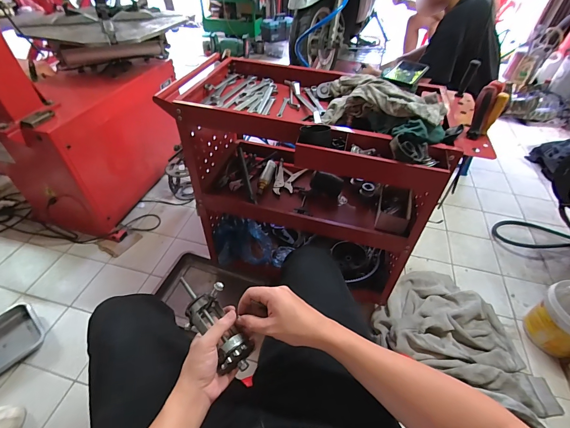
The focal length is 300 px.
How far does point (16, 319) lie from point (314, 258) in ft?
3.507

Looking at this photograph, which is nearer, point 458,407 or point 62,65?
point 458,407

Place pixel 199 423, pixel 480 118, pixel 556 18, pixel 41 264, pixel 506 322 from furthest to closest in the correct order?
pixel 556 18 > pixel 41 264 > pixel 506 322 > pixel 480 118 > pixel 199 423

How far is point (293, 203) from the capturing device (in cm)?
95.3

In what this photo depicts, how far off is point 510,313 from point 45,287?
67.00 inches

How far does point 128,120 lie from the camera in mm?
1347

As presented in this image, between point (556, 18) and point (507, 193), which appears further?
point (556, 18)

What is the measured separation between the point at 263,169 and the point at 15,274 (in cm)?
103.3

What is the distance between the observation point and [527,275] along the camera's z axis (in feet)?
3.785

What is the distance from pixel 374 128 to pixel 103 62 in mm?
1146

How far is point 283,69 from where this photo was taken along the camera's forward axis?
36.21 inches

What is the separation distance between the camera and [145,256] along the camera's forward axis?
120.8cm

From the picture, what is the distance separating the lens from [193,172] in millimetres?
850

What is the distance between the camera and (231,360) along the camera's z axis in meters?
0.397

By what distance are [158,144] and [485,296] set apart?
158.7 centimetres

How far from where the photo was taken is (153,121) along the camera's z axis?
4.696 ft

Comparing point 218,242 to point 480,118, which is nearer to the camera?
point 480,118

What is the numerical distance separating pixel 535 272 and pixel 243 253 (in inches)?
44.52

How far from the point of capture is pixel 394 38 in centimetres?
202.9

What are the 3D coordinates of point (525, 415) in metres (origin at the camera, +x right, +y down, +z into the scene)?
(0.645, 0.539, 0.796)

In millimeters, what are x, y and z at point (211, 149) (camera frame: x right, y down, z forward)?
(-236, -207, 947)

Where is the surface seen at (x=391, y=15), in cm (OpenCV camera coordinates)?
(69.7, -129.4, 193.8)

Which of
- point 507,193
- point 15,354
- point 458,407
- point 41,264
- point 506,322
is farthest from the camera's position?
point 507,193
